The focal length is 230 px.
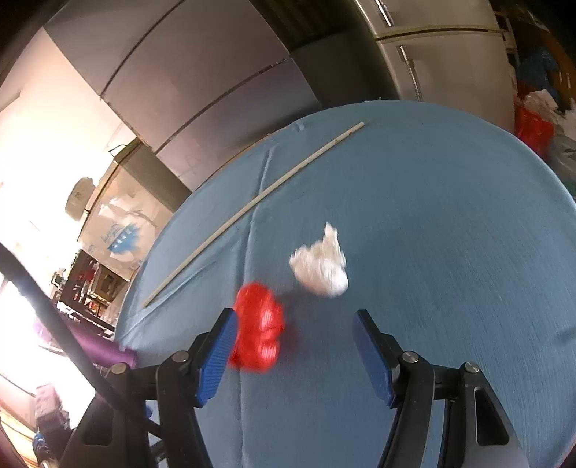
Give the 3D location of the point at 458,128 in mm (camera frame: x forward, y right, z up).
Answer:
(238, 252, 166)

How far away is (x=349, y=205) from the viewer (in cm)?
25.9

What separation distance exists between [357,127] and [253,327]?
35.9cm

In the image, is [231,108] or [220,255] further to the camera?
[231,108]

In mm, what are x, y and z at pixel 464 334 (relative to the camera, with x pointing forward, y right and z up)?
(116, 131, -71)

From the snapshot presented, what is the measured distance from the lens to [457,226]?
16.9 cm

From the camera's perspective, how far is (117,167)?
2.463ft

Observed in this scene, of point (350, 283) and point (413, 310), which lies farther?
point (350, 283)

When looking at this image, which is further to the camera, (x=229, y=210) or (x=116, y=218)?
(x=116, y=218)

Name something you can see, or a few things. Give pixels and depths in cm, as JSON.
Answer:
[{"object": "red wad", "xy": [259, 331], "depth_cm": 17.4}, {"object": "cloth", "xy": [436, 214], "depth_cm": 19.0}, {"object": "white ball", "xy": [320, 267], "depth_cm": 18.1}]

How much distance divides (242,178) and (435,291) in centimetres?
42.1

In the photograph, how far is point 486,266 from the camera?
133mm

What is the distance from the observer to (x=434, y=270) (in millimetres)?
160

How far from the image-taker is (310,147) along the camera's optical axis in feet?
1.304

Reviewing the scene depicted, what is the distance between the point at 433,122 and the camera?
0.893 ft

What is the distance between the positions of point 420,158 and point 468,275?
170 mm

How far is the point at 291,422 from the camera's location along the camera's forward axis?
0.139m

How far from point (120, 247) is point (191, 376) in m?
1.514
